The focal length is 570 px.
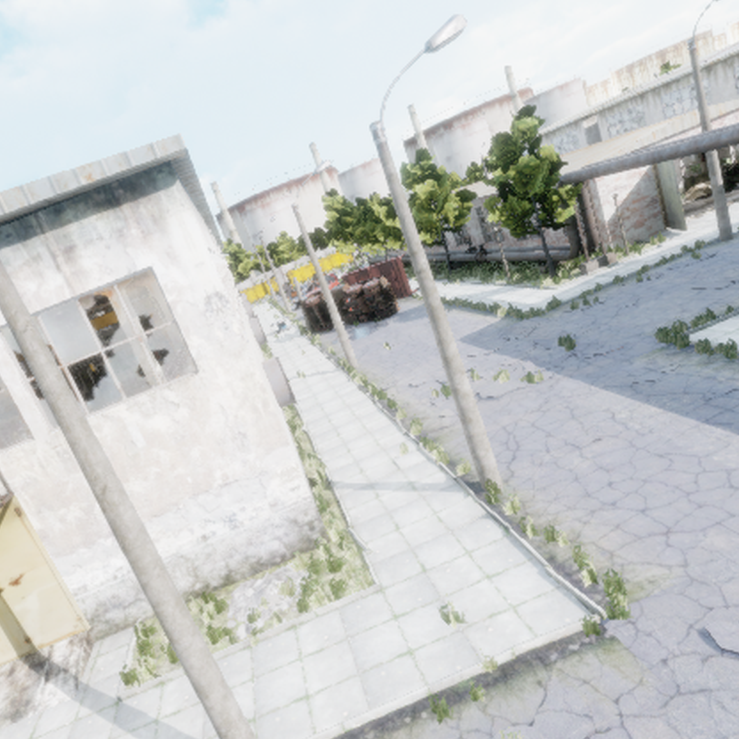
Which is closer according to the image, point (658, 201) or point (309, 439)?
point (309, 439)

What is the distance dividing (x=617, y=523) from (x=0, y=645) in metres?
14.6

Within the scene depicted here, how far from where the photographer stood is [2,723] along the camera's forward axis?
11.5 m

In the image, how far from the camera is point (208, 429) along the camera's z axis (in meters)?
13.3

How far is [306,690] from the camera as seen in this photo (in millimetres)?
9984

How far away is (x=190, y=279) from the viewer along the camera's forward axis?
41.3 feet

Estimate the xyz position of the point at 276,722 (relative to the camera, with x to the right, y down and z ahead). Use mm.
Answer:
(-1640, 6125, 9483)

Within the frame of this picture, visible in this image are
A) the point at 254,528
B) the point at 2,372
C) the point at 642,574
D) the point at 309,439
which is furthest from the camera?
the point at 309,439

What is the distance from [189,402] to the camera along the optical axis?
13034mm

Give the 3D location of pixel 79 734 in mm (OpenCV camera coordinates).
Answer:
(-5858, 7365, 10557)

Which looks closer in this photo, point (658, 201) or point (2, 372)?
point (2, 372)

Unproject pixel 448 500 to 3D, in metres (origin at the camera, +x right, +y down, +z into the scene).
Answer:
(1.94, 3.36, 14.72)

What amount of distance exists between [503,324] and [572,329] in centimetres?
476

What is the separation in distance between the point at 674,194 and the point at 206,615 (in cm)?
3256

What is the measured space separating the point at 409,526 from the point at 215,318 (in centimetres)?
689

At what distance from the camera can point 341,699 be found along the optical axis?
956cm

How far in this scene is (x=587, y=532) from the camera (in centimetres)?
1187

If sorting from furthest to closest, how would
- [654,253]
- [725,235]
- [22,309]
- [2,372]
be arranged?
[654,253]
[725,235]
[2,372]
[22,309]

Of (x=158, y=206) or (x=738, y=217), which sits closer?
(x=158, y=206)

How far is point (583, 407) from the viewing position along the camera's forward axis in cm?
1725

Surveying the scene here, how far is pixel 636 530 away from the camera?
11.5m

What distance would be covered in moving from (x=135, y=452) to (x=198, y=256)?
4827 millimetres

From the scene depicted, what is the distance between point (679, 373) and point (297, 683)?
13546mm
